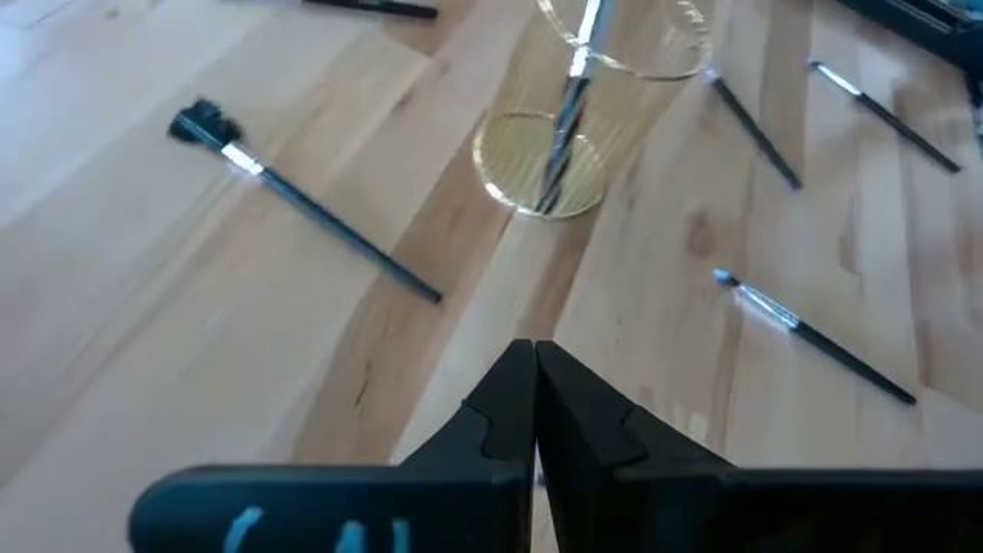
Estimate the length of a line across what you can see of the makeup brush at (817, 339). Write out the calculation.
Physical size ≈ 13.9 cm
Edge pixels: (714, 270), (913, 403)
Size in pixels = √((913 - 714)² + (403 - 270)²) = 239 px
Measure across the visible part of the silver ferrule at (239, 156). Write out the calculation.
Physical size ≈ 2.0 cm
Edge pixels: (226, 146), (260, 172)
Size in pixels = √((260 - 226)² + (172 - 146)²) = 43 px
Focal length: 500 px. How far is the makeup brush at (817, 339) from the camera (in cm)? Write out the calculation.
Depth = focal length · physical size / size in pixels = 500 · 13.9 / 239 = 29.1 cm
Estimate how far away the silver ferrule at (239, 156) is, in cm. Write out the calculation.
Depth = focal length · physical size / size in pixels = 500 · 2.0 / 43 = 23.3 cm
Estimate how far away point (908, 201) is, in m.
0.384
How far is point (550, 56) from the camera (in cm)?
20.1
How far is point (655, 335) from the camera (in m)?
0.259
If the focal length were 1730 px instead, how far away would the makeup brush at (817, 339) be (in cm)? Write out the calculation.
Depth = focal length · physical size / size in pixels = 1730 · 13.9 / 239 = 100.6 cm
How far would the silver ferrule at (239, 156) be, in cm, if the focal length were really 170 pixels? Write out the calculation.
Depth = focal length · physical size / size in pixels = 170 · 2.0 / 43 = 7.9 cm
